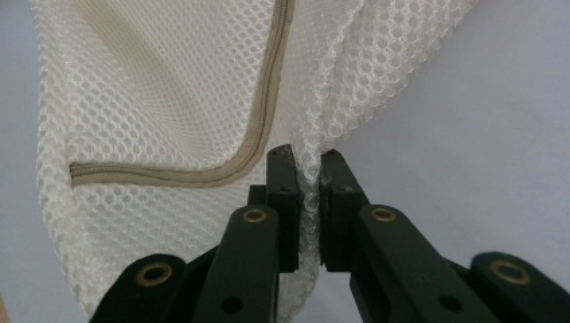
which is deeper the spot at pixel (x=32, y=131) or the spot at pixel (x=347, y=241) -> the spot at pixel (x=32, y=131)
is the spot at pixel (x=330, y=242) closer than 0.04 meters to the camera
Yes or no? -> no
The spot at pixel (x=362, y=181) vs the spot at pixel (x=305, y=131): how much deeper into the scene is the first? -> 0.067 meters
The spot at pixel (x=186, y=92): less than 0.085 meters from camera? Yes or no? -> no
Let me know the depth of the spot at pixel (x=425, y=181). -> 0.160 meters
